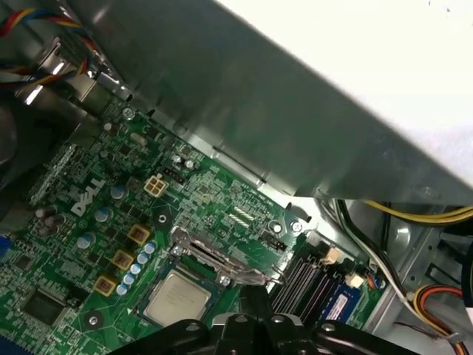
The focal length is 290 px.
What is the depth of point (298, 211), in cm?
20.9
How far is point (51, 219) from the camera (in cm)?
16.8
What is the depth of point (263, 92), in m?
0.076
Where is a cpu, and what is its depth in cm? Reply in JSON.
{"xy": [177, 297], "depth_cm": 18.1}
